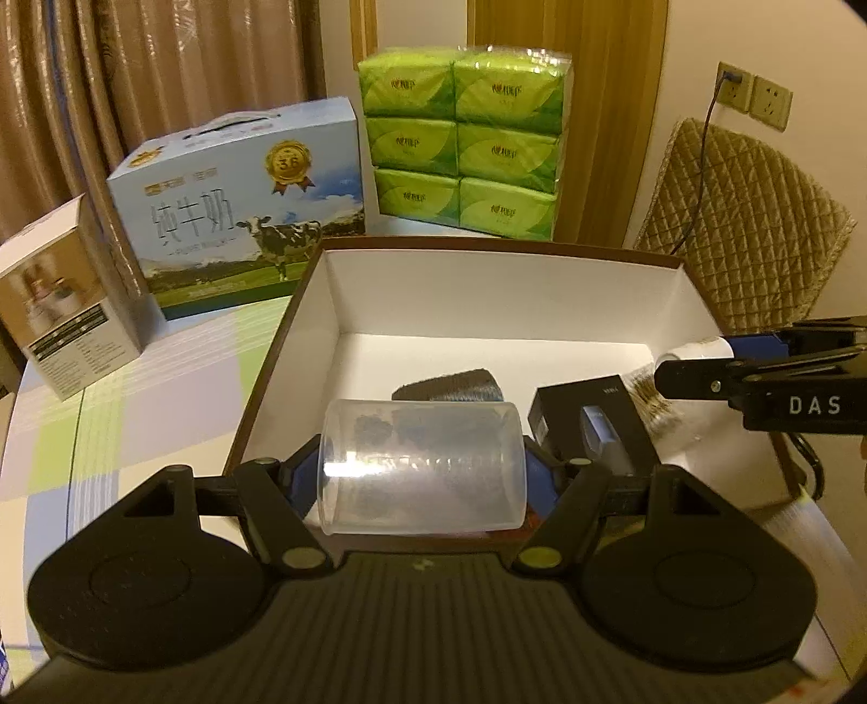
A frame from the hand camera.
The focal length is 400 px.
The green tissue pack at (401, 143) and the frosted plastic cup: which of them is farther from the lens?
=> The green tissue pack.
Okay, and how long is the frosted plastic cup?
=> 66mm.
